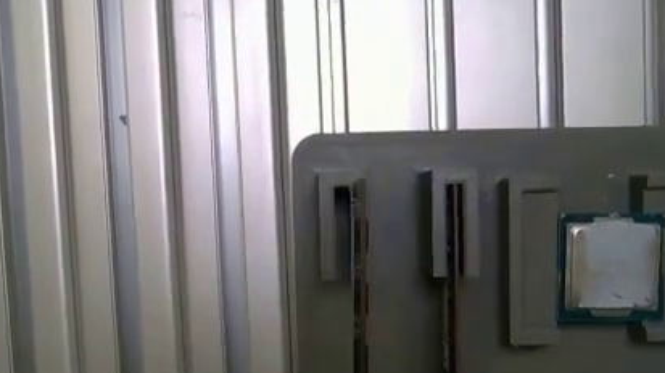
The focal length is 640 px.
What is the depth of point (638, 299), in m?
0.212
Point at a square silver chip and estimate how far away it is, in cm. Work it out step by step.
Location: (614, 251)
Edge pixels: (613, 216), (613, 314)
Apparent size = 314 - 216 = 98 px
Actual size ~ 3.3 cm
Distance = focal length * actual size / apparent size = 640 * 3.3 / 98 = 21.6 cm
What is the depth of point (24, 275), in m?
0.233
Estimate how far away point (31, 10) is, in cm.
22.7
